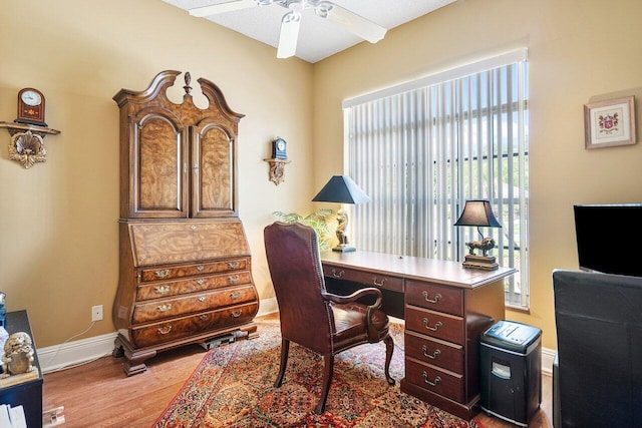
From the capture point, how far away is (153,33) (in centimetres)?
305

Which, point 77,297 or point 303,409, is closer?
point 303,409

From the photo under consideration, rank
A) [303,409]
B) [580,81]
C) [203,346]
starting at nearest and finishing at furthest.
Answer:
[303,409]
[580,81]
[203,346]

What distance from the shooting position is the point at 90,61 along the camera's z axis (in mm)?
2723

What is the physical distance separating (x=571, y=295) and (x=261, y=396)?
1797 mm

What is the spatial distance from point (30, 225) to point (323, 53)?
11.2 ft

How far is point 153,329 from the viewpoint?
2.49m

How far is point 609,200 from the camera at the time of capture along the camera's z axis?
2.24m

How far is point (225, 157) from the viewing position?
3.14 m

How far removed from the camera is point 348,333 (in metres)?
2.06

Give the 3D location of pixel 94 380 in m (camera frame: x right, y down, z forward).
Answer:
(-1.59, 1.17, 2.36)

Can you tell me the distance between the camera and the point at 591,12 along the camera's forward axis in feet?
7.59

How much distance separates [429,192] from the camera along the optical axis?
3264 mm

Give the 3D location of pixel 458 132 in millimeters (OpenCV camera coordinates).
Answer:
(1248, -735, 3045)

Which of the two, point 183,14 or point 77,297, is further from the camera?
point 183,14

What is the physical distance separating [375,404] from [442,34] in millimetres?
3136

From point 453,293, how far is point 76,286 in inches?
110

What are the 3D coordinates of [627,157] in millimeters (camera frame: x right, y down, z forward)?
(1996, -366, 2191)

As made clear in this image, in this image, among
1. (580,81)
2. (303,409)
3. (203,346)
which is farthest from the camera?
(203,346)

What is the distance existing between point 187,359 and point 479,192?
279 cm

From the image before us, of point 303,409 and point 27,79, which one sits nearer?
point 303,409

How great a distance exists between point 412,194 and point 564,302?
2.23 m

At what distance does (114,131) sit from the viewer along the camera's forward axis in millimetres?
2840
